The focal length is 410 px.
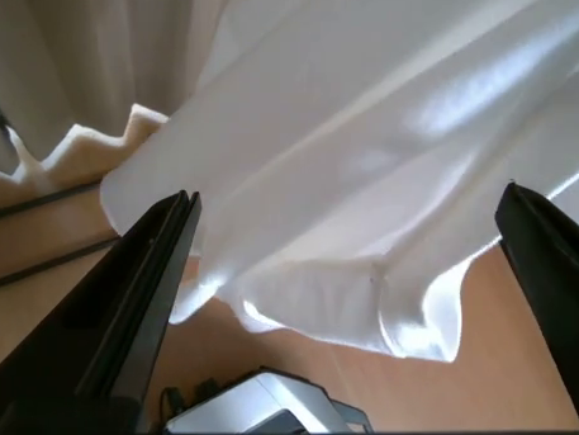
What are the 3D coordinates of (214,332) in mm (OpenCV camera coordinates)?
(-207, 324, 1175)

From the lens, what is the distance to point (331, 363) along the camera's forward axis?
1.252 metres

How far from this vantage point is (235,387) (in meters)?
0.901

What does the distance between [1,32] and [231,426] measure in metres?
0.838

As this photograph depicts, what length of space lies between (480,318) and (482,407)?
30.1 centimetres

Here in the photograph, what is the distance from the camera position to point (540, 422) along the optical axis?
141.0cm

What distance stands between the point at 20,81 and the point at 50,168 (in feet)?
1.211

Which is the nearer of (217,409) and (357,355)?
(217,409)

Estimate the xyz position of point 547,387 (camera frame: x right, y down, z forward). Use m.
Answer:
(0.967, 0.637, 1.472)

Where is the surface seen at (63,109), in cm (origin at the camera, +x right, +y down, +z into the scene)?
(-55.1, -26.4, 105.0)

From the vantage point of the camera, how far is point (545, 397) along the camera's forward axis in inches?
57.28

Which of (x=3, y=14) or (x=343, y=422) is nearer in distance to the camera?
(x=3, y=14)

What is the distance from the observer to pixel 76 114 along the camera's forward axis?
3.608ft

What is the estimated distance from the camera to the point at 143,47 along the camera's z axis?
968mm

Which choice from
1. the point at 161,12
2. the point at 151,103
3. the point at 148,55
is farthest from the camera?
the point at 151,103

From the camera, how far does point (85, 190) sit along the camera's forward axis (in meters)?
1.162

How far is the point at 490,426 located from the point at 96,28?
62.13 inches

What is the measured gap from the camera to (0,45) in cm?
71.7

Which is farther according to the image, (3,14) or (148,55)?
(148,55)

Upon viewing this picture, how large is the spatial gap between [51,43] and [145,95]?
0.355 metres

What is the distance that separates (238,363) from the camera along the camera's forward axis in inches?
46.13

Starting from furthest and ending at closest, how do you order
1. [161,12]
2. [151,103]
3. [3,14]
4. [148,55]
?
1. [151,103]
2. [148,55]
3. [161,12]
4. [3,14]

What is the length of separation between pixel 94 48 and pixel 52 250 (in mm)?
550
